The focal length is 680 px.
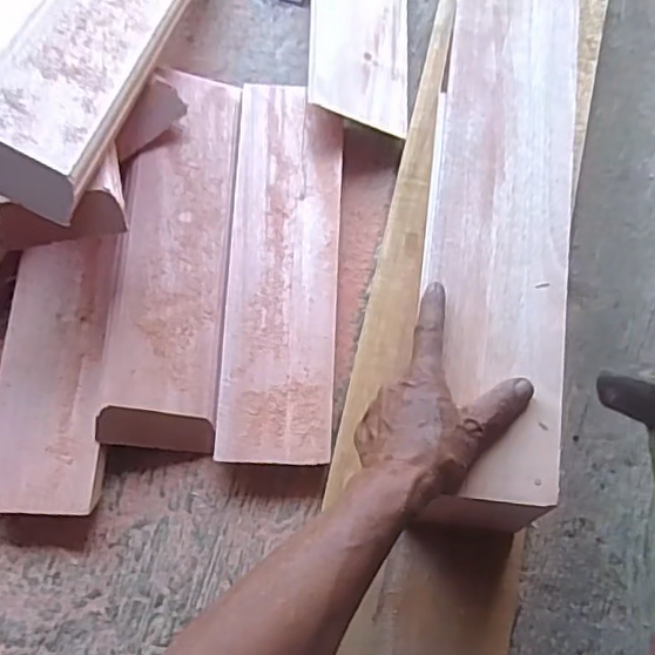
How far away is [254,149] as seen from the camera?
30.86 inches

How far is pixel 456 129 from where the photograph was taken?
0.61 meters

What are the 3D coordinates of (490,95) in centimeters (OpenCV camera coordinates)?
(14.1, -18.8, 62.3)

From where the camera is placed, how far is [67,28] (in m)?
0.70

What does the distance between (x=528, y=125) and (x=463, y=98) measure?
6.0 cm

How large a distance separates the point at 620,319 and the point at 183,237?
0.46m

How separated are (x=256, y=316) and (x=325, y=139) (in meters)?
0.22

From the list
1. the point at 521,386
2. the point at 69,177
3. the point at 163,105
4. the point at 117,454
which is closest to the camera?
the point at 521,386

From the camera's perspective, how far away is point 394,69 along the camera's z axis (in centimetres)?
82.5

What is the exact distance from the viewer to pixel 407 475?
0.42 m

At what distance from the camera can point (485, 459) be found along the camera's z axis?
488mm

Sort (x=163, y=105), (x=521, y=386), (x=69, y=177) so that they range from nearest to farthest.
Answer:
(x=521, y=386)
(x=69, y=177)
(x=163, y=105)

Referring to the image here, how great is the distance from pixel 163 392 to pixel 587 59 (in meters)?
0.58

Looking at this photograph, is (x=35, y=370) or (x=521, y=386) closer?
(x=521, y=386)

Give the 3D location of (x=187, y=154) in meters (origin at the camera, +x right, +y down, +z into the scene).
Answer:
(-0.142, -0.168, 0.768)

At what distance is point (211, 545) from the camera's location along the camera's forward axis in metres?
0.64

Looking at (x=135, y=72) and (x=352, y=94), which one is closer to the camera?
(x=135, y=72)

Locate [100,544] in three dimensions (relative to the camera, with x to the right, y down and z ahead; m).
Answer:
(-0.218, 0.211, 0.639)

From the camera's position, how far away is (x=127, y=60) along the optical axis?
713mm

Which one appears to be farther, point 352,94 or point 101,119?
point 352,94

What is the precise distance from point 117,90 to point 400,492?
471 millimetres

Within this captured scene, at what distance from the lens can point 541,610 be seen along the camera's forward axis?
1.966 ft

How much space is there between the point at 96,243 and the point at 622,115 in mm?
603
